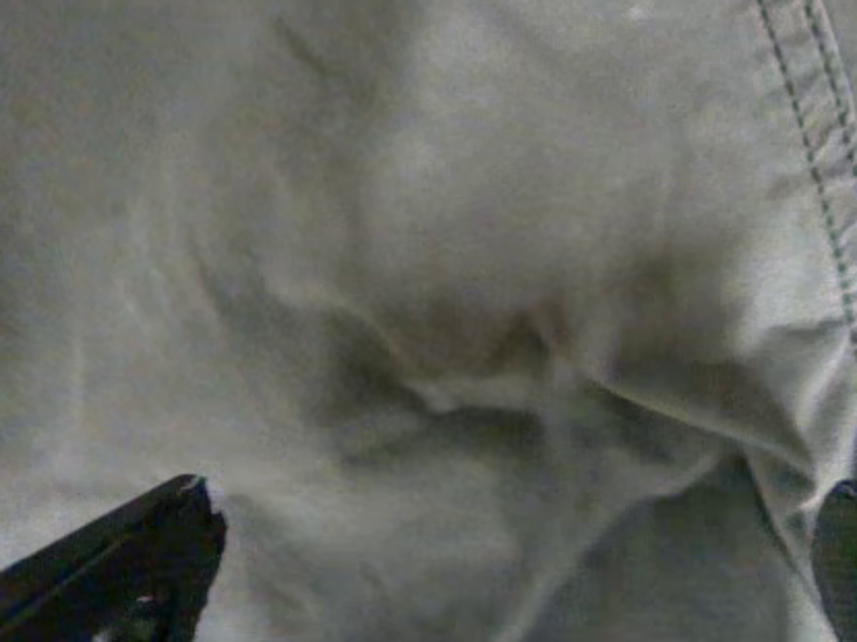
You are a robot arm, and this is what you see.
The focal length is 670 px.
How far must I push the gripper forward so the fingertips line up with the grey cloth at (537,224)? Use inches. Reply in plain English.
2.2 inches ahead.
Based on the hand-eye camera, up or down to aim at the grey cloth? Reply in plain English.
The answer is up.
